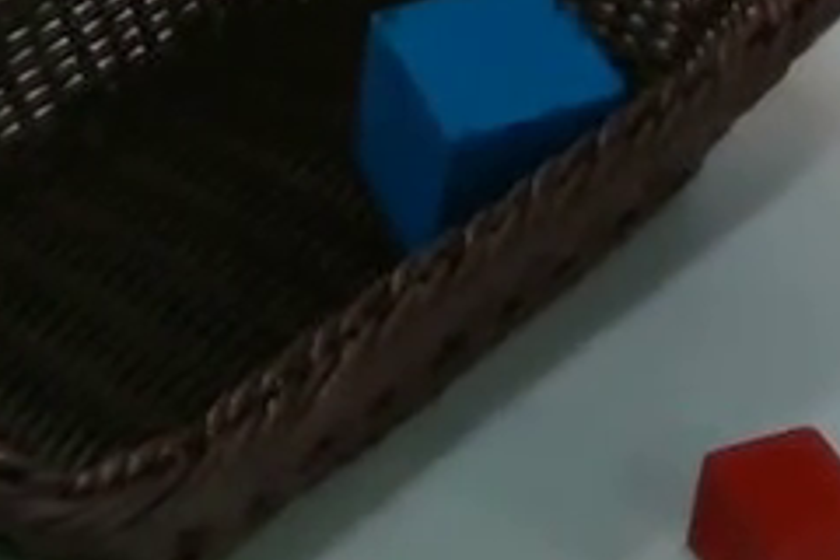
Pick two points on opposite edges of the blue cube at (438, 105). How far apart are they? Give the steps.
True size: about 6.6 cm
Edge pixels: (358, 159), (571, 17)
Size in the image = sqrt((571 - 358)^2 + (159 - 17)^2) = 256 px
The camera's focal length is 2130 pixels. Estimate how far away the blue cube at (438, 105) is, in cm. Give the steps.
Distance = focal length * true size / size in the image = 2130 * 6.6 / 256 = 54.9 cm
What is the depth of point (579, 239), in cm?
53.9
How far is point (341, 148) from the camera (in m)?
0.61
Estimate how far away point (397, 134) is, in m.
0.56
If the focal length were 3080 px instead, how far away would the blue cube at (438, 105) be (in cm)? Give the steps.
Distance = focal length * true size / size in the image = 3080 * 6.6 / 256 = 79.4 cm
